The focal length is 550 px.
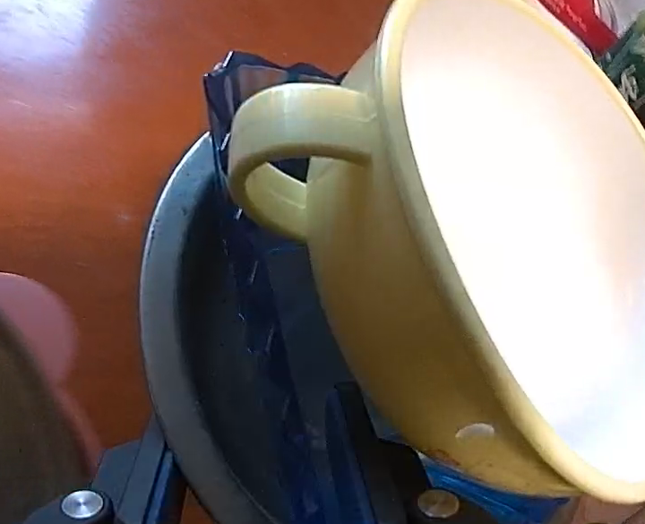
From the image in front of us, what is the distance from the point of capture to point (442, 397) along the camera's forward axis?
0.077 meters

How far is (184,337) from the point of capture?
0.109 meters

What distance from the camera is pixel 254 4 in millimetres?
336

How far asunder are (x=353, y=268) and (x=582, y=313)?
59 mm

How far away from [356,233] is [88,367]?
0.137 m

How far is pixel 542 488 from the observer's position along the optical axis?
77 millimetres

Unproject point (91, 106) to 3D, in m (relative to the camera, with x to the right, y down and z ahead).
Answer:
(-0.108, -0.074, 0.236)

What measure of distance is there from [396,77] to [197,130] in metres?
0.199

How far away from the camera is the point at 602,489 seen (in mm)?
72

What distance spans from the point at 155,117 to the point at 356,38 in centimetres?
18.1

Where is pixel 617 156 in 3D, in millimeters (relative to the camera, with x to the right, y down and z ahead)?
(79, -27, 130)

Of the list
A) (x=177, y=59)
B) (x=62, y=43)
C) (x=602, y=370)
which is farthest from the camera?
(x=177, y=59)

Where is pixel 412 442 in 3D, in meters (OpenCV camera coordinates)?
(0.016, 0.031, 0.090)

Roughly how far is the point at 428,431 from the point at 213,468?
42 mm

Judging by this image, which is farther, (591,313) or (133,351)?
(133,351)

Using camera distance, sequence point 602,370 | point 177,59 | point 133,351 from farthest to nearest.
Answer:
point 177,59 → point 133,351 → point 602,370

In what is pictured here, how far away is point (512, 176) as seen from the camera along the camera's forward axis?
114mm

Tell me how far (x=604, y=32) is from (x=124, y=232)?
536 millimetres

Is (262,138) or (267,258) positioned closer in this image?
(262,138)

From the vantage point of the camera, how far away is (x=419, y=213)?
0.070 meters

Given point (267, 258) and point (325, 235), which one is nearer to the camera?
point (325, 235)

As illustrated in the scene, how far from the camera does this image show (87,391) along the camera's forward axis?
0.175 metres

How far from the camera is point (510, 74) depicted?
4.52 inches
